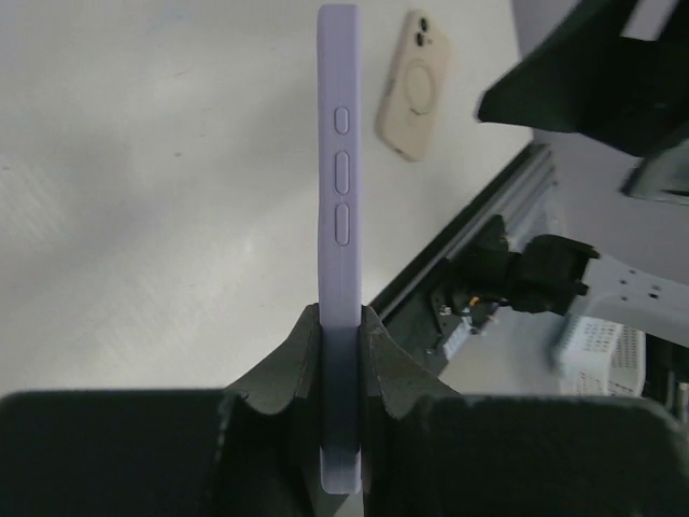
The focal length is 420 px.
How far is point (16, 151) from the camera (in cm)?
23.3
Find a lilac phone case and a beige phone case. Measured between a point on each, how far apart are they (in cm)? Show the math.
Lilac phone case: pixel (338, 21), depth ≈ 11.0 cm
Beige phone case: pixel (407, 112), depth ≈ 44.5 cm
Difference across the image ≈ 11.8 cm
Depth difference = 44.5 − 11.0 = 33.5 cm
Straight-line distance = √(difference across the image² + depth difference²) = √(11.8² + 33.5²) = 35.5 cm
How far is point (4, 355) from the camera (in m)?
0.240
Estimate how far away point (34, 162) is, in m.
0.240
